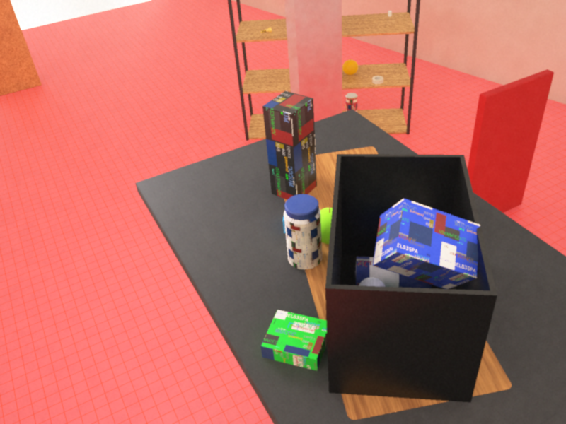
What's the range from the camera to the jar near (303, 231)?

Roughly 94.9 cm

Estimate the camera's range to the box near (426, 245).

Roughly 70.6 cm

Tell me the distance between the jar near (303, 231) and the box near (426, 245).

Roughly 28.4 cm

